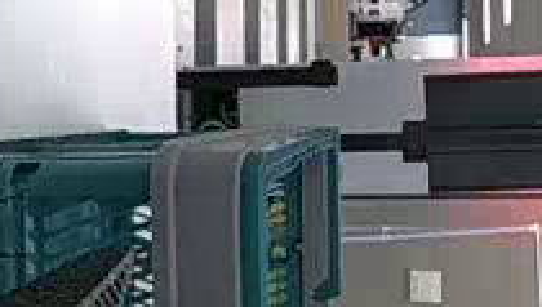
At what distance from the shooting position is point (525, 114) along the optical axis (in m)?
1.429

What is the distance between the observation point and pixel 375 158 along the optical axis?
2329 millimetres

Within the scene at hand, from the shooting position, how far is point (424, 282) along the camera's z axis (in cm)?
226.9

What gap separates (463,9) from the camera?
669.9 centimetres

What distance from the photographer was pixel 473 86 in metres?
1.529

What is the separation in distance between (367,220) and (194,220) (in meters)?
2.080

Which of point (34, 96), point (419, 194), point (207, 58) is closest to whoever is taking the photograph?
point (34, 96)

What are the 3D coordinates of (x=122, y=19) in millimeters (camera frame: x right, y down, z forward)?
(-170, -157, 670)

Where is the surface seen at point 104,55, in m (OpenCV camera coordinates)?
(-0.179, -0.108, 0.636)

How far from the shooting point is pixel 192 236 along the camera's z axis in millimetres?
301

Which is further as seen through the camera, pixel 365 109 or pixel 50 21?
pixel 365 109

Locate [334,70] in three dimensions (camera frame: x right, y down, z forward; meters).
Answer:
(0.208, -0.269, 1.799)

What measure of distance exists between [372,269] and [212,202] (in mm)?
2132

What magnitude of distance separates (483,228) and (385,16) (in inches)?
204.37

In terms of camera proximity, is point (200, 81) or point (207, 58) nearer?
point (200, 81)

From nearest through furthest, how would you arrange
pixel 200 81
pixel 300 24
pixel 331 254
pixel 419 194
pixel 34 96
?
pixel 34 96
pixel 331 254
pixel 200 81
pixel 419 194
pixel 300 24

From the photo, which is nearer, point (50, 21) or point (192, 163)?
point (192, 163)

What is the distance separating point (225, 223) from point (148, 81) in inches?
18.63

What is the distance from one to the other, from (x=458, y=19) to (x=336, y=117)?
200.68 inches

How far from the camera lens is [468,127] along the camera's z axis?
4.752 ft

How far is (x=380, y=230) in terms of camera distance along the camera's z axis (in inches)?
86.93

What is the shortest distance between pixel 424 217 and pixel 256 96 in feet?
2.866

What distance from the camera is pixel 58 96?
0.565 m
